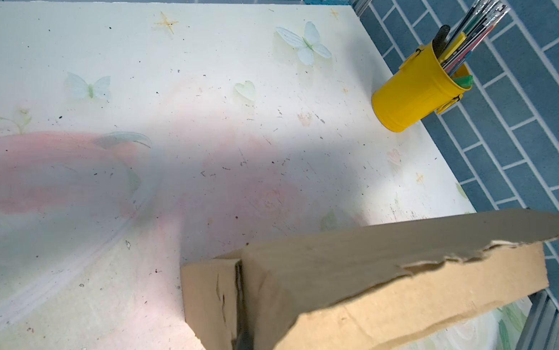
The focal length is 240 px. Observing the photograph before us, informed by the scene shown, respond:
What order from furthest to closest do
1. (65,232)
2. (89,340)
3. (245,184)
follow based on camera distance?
(245,184), (65,232), (89,340)

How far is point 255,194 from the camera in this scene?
1.010 feet

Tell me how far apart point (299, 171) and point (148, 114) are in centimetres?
21.1

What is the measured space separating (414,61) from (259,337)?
49.5 cm

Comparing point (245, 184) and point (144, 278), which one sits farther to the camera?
point (245, 184)

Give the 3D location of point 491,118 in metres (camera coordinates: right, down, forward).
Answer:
(0.427, -0.104, 0.564)

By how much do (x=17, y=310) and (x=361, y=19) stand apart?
2.731 feet

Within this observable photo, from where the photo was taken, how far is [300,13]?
0.520 m

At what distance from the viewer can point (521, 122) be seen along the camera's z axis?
53.4cm

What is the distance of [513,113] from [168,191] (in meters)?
0.649

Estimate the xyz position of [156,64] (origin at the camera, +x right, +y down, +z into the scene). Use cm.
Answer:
(-16.2, -13.3, 31.2)

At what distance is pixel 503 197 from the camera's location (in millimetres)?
578

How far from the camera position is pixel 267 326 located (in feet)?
0.262

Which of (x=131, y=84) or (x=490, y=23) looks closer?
(x=131, y=84)

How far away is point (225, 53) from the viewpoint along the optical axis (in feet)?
1.247

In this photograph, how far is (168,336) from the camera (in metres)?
0.203

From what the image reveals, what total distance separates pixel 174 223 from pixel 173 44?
23.9cm

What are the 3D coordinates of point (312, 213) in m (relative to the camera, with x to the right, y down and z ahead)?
(0.044, 0.052, 0.342)

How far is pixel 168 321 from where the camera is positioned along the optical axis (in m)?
0.208

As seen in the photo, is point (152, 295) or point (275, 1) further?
point (275, 1)

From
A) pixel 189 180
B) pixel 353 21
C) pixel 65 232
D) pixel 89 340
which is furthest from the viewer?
pixel 353 21

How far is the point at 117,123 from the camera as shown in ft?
0.844

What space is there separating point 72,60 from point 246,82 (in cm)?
21.6
